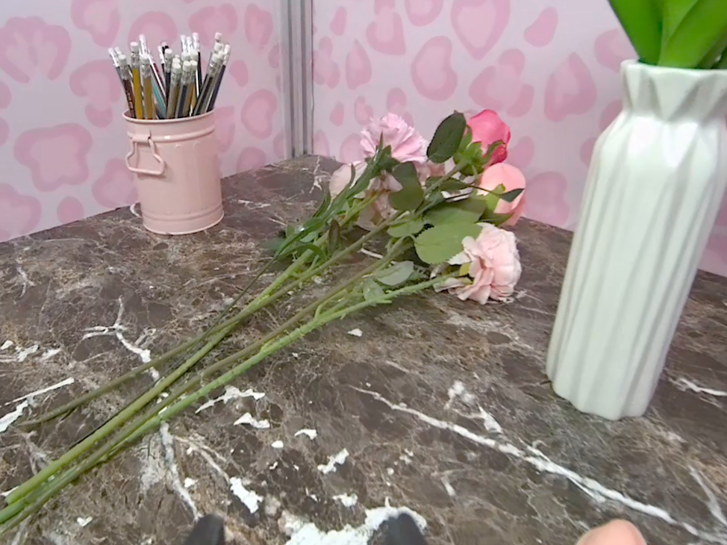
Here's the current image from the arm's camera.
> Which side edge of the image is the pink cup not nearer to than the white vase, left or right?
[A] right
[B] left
[A]
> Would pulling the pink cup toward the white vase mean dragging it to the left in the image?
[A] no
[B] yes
[A]
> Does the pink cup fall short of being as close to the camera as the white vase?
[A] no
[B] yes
[B]
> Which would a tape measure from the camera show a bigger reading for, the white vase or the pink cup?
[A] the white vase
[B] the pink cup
[B]
